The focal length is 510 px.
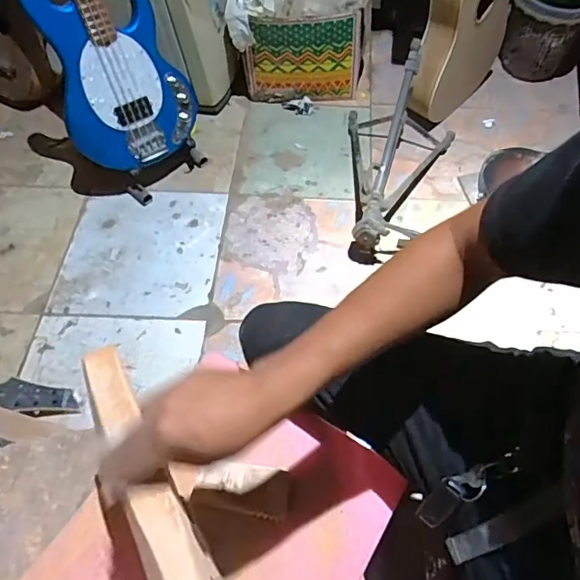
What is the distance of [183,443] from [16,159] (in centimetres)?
142.1

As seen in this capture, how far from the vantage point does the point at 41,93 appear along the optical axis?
5.193 ft

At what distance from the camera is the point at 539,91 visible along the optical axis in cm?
158.9

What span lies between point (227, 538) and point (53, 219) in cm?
107.5

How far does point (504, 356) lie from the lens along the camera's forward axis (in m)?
0.56

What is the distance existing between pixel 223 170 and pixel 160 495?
1156 mm

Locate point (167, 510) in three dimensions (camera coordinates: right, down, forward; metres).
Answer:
(-0.102, 0.185, 0.446)

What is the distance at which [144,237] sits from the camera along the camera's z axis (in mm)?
1377

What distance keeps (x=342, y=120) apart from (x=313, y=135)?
114mm

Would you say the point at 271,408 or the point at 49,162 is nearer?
the point at 271,408

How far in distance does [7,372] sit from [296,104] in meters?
1.08

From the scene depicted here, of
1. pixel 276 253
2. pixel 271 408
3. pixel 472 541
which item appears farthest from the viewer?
pixel 276 253

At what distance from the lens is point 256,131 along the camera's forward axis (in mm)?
1577

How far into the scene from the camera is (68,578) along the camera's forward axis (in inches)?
24.62

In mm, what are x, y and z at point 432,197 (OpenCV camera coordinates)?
(410, -268, 1412)

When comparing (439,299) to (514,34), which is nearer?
(439,299)

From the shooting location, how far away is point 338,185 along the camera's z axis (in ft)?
4.73

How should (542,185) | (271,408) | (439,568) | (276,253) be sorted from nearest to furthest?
(542,185)
(271,408)
(439,568)
(276,253)

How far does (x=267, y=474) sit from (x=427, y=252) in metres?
0.38

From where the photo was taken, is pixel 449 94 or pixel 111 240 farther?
pixel 449 94

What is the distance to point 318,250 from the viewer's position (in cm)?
133.4

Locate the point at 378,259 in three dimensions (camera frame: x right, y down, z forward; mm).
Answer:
(233, -81, 1303)

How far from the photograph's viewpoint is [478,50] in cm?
142.9
